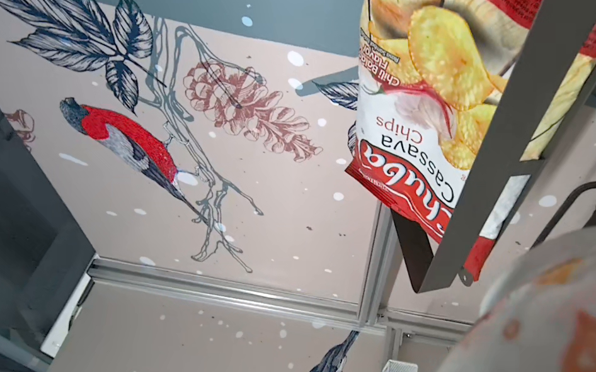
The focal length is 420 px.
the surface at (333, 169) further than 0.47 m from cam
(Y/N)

Y.

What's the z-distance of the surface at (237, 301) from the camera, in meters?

0.886 m.

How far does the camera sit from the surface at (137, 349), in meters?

0.862 m.

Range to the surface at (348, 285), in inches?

31.6 in.

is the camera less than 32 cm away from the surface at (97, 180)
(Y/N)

N.

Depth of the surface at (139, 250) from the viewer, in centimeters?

89.5 cm.

